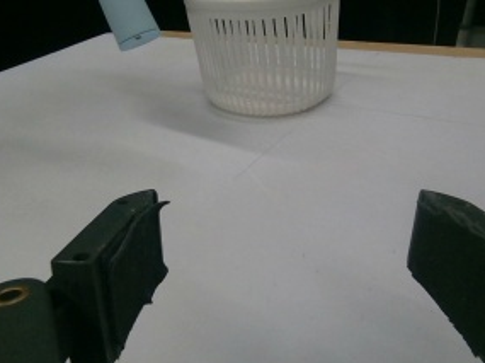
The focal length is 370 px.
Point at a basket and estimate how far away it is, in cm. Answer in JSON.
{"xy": [266, 41], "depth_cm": 28.7}
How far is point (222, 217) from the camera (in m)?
0.223
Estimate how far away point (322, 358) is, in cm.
14.7
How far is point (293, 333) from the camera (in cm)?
15.8
